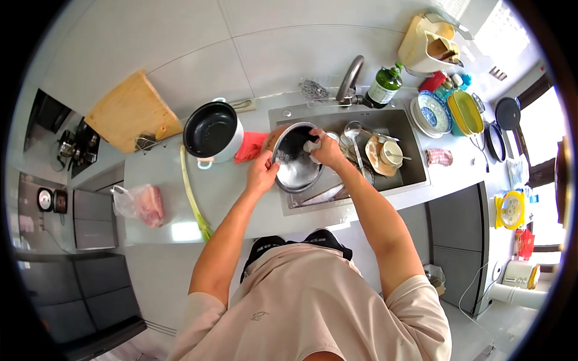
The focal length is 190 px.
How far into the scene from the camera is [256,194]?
1.485ft

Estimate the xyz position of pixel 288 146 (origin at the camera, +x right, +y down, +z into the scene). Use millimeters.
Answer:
(1, -129, 652)

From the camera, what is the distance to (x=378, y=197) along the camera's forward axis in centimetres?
37.7

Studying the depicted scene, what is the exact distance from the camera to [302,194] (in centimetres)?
87.8

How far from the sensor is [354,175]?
0.430 metres

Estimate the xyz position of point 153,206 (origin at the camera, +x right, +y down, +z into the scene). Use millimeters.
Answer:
(-582, 105, 641)

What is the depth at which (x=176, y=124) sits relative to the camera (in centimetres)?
63.9

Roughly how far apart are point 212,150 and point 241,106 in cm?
22.7

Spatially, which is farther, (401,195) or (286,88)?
(286,88)

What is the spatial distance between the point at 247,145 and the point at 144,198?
20.15 inches

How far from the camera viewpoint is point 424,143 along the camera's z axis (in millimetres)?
770

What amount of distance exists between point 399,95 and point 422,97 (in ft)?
0.428

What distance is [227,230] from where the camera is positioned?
0.377m

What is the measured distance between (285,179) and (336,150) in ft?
0.755

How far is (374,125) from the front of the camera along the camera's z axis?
914 mm

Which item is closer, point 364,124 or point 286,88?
point 286,88

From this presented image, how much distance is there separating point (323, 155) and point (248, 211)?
0.249 m

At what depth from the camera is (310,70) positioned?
0.681 m

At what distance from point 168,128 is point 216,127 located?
21.8 cm

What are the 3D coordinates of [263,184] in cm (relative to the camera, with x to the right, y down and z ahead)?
(-6.2, 0.4, 46.3)
